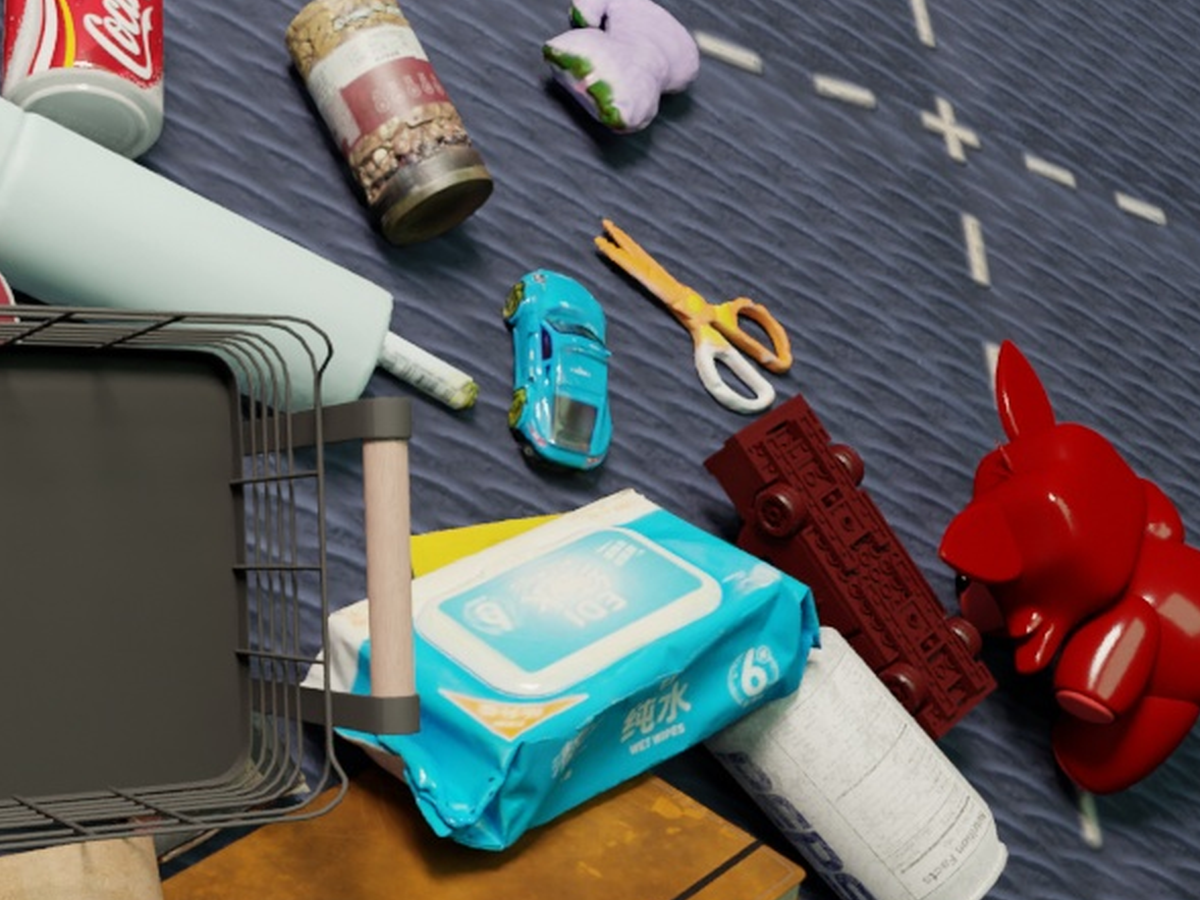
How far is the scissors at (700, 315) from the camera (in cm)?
94.4
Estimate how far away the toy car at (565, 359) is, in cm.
87.4
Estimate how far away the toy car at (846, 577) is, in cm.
89.8
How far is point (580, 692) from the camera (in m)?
0.730
